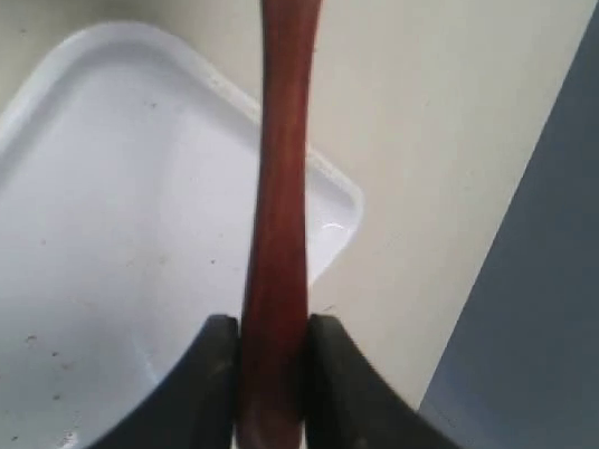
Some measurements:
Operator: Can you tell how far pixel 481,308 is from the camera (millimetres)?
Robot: 497
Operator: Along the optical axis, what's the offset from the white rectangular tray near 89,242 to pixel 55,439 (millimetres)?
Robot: 55
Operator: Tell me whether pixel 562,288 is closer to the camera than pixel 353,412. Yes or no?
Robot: no
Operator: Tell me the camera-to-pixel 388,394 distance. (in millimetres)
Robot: 86
